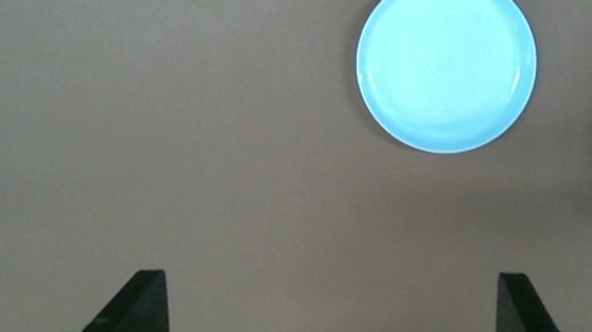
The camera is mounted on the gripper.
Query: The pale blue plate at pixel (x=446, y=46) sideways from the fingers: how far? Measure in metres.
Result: Right 0.093m.
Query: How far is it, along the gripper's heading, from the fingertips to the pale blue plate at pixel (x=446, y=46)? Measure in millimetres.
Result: 434mm.
